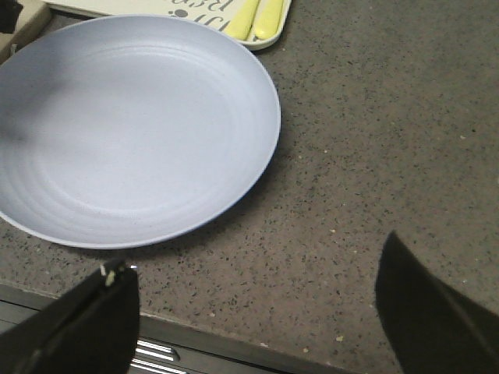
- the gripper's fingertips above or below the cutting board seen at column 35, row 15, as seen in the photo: below
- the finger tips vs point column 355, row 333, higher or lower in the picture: higher
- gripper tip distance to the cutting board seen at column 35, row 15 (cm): 36.7
